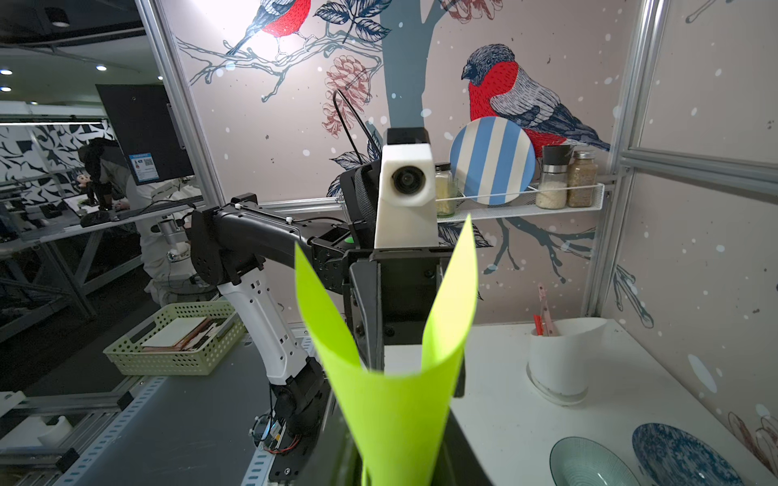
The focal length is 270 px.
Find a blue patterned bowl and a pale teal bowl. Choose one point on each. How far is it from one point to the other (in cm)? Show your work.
Blue patterned bowl: pixel (679, 461), depth ≈ 43.3 cm
Pale teal bowl: pixel (584, 464), depth ≈ 42.9 cm
Offset in the image plane ≈ 15.3 cm
Depth offset = 43.3 − 42.9 = 0.4 cm
Total distance = √(offset in the image plane² + depth offset²) = √(15.3² + 0.4²) = 15.3 cm
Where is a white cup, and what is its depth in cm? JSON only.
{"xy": [560, 355], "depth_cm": 51.0}
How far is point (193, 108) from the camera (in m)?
0.653
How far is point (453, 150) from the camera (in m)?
0.666
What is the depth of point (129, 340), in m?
0.758
